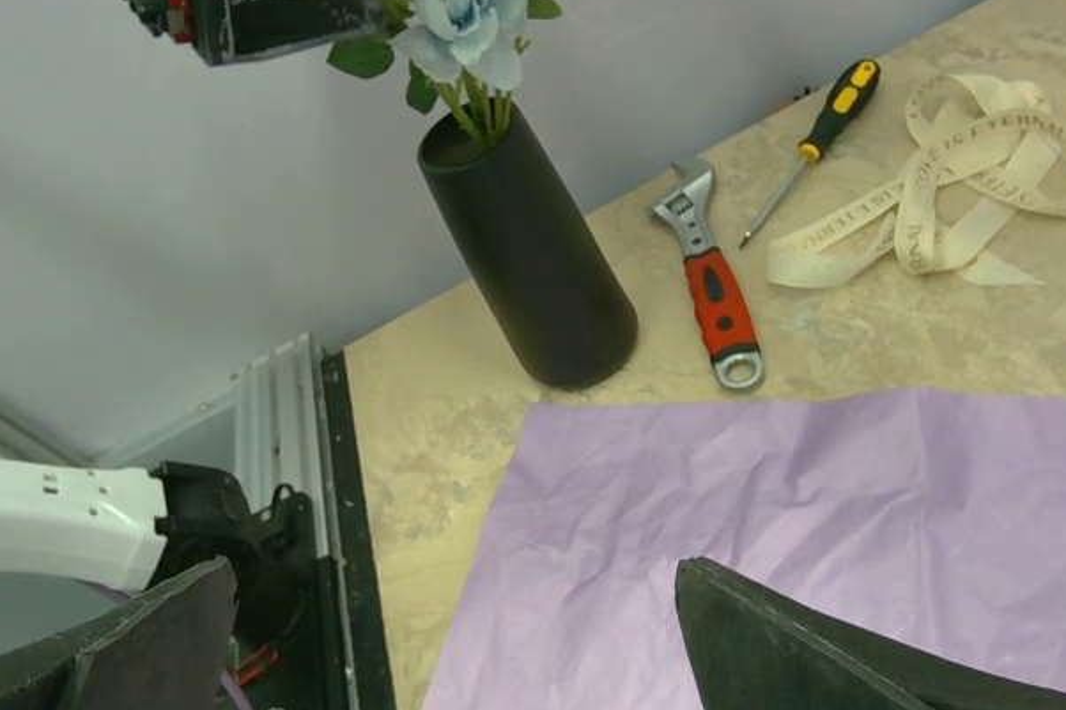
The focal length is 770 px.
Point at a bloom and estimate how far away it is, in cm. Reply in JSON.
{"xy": [461, 38], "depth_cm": 36.9}
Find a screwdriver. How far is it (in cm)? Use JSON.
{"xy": [852, 91], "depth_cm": 61.2}
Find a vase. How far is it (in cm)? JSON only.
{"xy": [517, 227], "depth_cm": 48.2}
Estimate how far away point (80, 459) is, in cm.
83.0
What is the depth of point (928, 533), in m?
0.415
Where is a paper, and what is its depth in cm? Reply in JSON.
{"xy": [971, 523], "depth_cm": 41.0}
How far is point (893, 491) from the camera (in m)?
0.434
